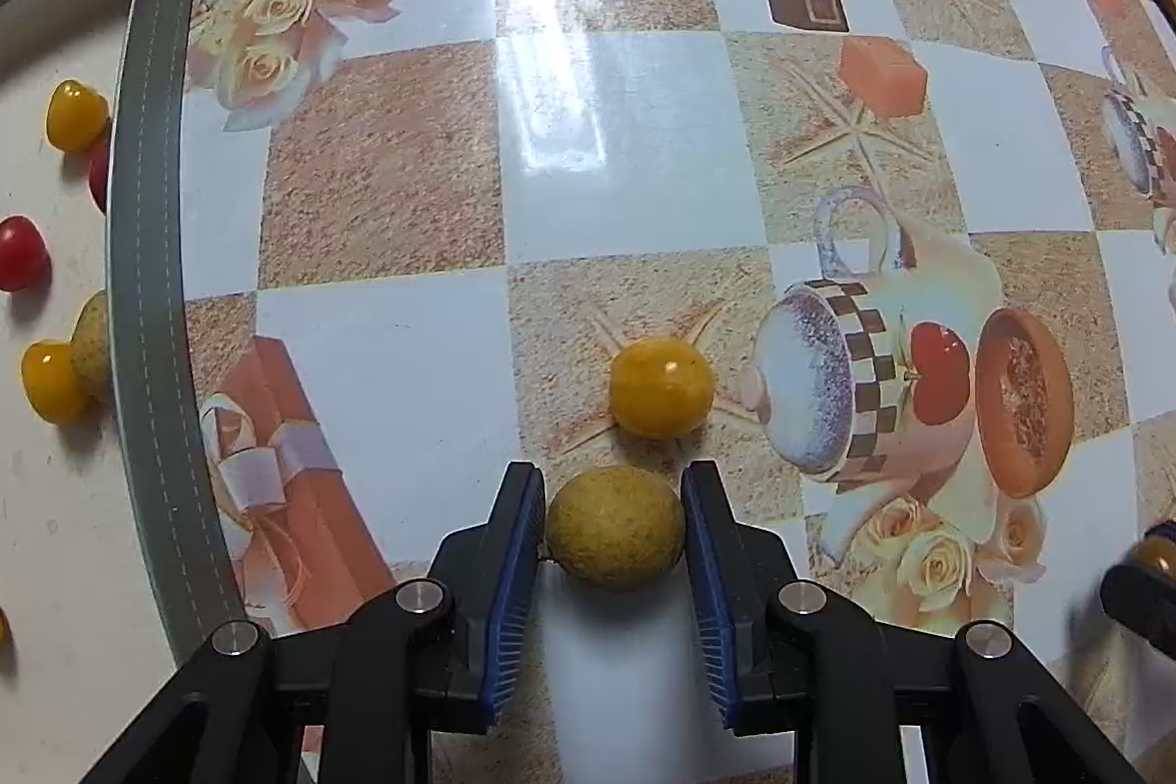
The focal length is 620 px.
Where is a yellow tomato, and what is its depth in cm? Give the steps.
Position in the image: (659, 398)
Edge pixels: (610, 388), (715, 388)
Span in the image = 715 - 610 = 105 px
True span ≈ 2.1 cm
Depth = focal length * true span / span in the image = 620 * 2.1 / 105 = 12.4 cm
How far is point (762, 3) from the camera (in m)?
0.16
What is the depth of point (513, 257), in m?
0.14
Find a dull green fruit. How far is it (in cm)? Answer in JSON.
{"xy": [615, 524], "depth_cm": 10.3}
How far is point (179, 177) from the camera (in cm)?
13.9
